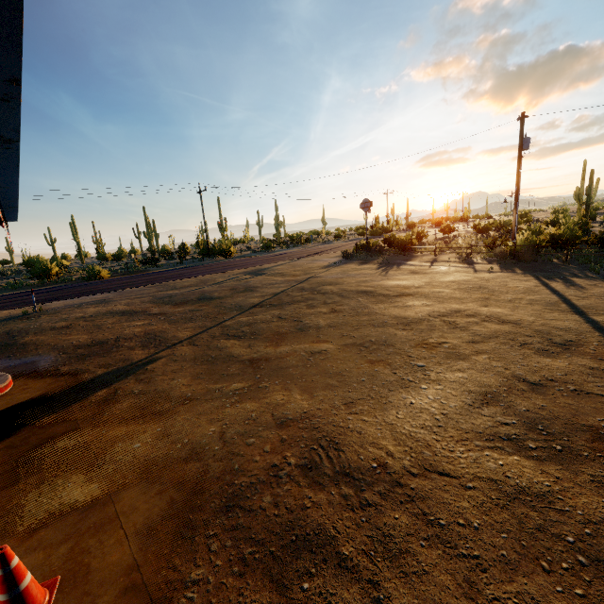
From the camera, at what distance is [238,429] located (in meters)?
4.88

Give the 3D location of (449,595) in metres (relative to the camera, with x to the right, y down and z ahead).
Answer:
(1.21, 2.40, 2.48)

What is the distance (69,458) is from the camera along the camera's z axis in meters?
4.64

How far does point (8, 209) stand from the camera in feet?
21.5

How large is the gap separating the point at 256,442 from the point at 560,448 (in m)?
4.12

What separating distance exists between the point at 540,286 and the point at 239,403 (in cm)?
1262

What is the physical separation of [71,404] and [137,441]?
246 cm

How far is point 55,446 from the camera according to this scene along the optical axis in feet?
16.1

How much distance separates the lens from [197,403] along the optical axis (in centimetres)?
582

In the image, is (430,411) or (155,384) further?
(155,384)

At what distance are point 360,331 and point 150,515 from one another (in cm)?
650

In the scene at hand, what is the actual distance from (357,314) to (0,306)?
60.8ft

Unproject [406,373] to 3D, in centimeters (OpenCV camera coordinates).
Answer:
(215, 147, 623)

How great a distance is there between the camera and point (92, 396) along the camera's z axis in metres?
6.45

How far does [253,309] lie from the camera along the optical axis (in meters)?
12.2

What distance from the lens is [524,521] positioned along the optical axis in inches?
120

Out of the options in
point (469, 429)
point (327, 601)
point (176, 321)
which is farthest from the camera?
point (176, 321)

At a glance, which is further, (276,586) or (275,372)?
(275,372)

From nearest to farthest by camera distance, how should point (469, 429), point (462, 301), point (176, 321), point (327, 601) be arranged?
point (327, 601) < point (469, 429) < point (462, 301) < point (176, 321)

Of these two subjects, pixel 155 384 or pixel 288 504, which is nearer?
pixel 288 504

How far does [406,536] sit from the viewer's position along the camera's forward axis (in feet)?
9.78

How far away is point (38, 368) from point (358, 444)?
8.90 metres

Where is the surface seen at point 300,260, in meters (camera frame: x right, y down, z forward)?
(-0.12, -3.55, 26.12)
